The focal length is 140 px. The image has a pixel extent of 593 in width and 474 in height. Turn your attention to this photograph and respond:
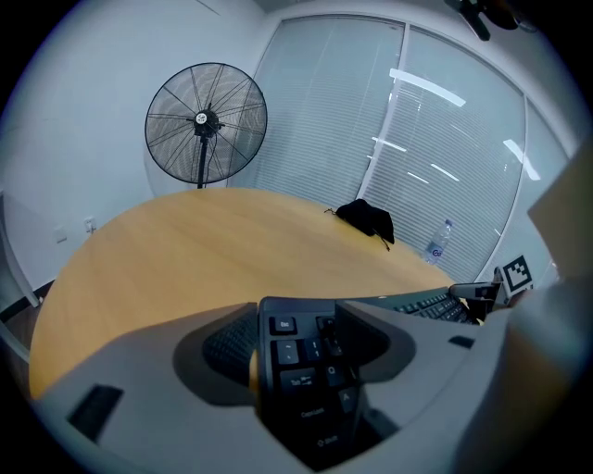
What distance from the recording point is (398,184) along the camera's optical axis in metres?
0.614

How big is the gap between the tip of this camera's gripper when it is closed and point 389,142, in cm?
86.3

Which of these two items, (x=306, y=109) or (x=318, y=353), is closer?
(x=318, y=353)

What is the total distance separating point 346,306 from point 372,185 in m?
0.772

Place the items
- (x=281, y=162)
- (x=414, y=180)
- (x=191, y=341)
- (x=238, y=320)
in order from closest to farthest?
1. (x=191, y=341)
2. (x=238, y=320)
3. (x=414, y=180)
4. (x=281, y=162)

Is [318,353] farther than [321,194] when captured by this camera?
No

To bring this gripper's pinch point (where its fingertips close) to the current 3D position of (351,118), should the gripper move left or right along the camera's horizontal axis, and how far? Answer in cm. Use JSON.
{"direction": "right", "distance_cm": 29.1}

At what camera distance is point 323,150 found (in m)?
0.703

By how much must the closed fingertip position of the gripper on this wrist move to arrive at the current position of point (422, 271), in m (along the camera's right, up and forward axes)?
(0.400, -0.054, 0.245)

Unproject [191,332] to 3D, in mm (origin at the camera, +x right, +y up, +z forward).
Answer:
(-44, -39, 44)

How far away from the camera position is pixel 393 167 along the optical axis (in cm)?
60.0

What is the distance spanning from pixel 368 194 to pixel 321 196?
0.259m

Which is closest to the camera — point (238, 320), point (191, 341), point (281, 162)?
point (191, 341)

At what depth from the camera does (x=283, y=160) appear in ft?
2.608

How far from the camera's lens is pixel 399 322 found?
50 millimetres

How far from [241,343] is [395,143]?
3.018 feet

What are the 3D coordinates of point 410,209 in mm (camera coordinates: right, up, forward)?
(611, 156, 625)

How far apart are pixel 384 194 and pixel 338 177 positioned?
270 mm

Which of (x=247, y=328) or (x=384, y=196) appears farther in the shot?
(x=384, y=196)

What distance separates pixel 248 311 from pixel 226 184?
1.092m

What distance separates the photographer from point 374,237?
48.6 cm

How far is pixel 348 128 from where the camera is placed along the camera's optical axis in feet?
2.026

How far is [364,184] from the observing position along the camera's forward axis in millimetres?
680

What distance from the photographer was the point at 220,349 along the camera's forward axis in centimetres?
5.1

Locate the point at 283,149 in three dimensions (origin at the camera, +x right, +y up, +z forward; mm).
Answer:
(-76, 548, 771)

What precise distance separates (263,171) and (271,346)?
3.121ft

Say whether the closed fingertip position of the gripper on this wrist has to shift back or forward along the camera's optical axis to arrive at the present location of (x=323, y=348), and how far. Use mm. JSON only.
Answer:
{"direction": "back", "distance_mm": 29}
